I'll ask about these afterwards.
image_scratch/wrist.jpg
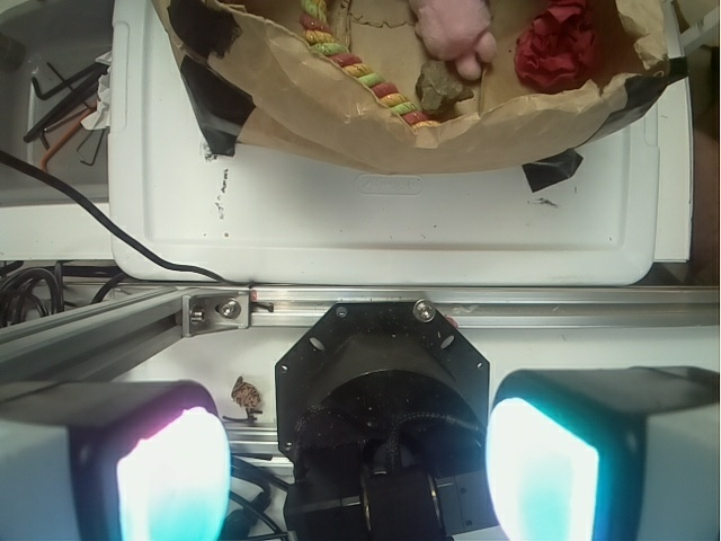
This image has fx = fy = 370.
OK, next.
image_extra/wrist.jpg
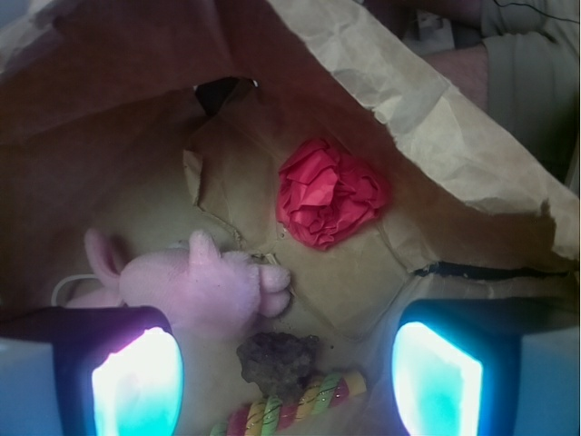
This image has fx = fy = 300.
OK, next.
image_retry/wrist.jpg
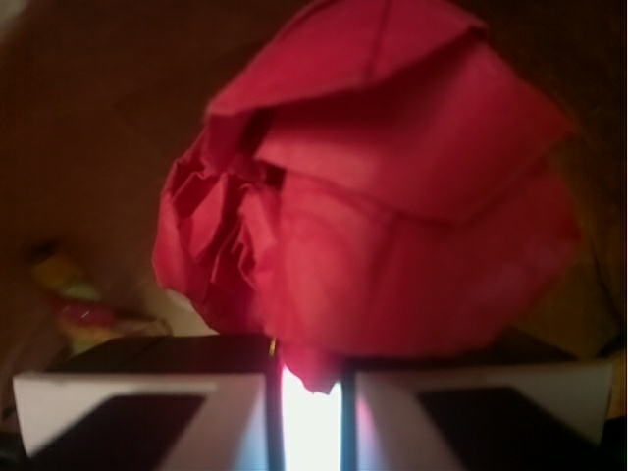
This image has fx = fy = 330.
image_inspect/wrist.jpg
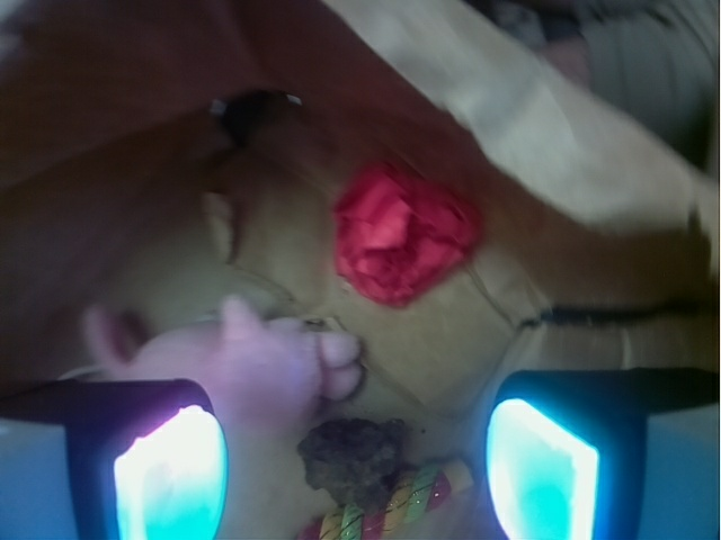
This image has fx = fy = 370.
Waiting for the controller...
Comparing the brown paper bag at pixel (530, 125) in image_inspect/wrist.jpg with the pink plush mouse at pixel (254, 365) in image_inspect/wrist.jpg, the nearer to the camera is the brown paper bag.
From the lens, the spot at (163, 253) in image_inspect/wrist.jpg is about 150 millimetres away.
